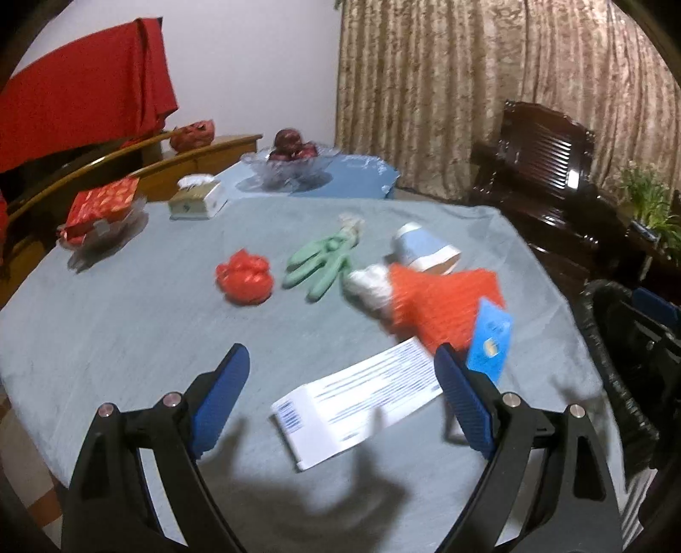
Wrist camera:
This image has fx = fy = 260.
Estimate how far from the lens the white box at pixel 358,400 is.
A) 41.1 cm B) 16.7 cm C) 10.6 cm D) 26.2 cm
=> B) 16.7 cm
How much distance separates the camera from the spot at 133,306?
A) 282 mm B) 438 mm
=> A) 282 mm
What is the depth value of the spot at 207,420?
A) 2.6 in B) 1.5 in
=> A) 2.6 in
